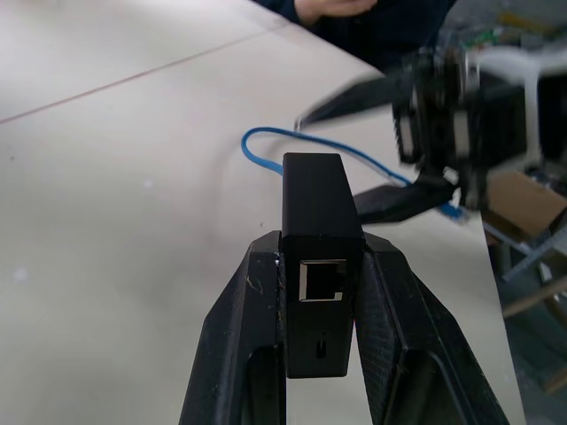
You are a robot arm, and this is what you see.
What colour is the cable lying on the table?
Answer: The cable is blue.
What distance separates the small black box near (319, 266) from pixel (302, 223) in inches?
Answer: 0.4 in
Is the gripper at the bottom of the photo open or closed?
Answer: Closed on an object.
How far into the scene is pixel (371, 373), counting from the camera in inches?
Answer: 2.8 in
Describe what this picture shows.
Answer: A black gripper holds a black rectangular object with a square opening above a pale table, with a blue cable, a second blurred gripper and part of a person behind it.
